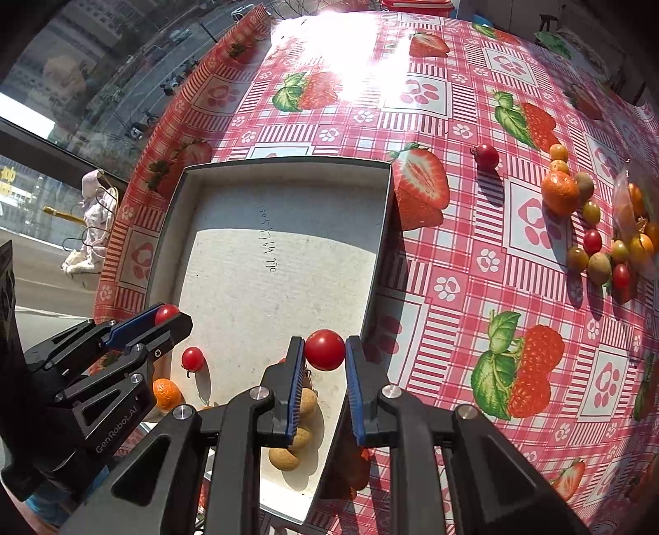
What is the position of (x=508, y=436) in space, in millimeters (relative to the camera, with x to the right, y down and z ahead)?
(150, 126, 134)

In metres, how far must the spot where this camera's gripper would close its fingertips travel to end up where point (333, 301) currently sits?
0.064

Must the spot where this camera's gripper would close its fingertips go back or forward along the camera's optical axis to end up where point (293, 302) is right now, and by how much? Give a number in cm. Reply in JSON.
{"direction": "forward", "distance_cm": 6.9}

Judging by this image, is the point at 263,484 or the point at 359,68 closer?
the point at 263,484

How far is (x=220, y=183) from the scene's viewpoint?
23.3cm

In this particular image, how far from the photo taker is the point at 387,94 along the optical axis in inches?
8.23

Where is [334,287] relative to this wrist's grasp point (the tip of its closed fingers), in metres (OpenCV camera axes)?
(0.007, -0.032, 0.061)

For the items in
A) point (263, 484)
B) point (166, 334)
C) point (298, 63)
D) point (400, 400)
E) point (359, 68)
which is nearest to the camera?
point (400, 400)

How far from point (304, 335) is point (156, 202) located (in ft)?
0.775

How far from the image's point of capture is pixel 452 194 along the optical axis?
17.8 centimetres

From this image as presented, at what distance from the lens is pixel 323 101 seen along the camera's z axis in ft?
0.751

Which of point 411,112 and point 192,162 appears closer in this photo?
point 411,112

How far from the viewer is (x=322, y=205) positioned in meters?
0.202

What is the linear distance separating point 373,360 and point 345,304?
0.047 metres

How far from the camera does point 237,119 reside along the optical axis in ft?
0.856

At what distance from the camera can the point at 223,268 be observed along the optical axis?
8.75 inches

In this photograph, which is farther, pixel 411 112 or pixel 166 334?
pixel 411 112

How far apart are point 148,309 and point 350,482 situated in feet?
0.706

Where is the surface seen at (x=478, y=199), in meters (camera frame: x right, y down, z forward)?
(0.126, -0.067, 0.171)

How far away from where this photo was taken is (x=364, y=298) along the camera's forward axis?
18.3 centimetres

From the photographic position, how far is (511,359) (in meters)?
0.147

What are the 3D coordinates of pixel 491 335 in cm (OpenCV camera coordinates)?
(12.4, 4.0, 15.5)

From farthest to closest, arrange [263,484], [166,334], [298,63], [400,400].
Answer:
[298,63] > [263,484] > [166,334] > [400,400]

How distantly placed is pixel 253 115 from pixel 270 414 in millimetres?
312

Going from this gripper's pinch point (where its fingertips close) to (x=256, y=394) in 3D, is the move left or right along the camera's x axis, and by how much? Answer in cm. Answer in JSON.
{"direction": "left", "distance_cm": 2.3}

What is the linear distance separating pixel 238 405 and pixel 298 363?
33mm

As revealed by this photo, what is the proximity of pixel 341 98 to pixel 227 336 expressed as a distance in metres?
0.270
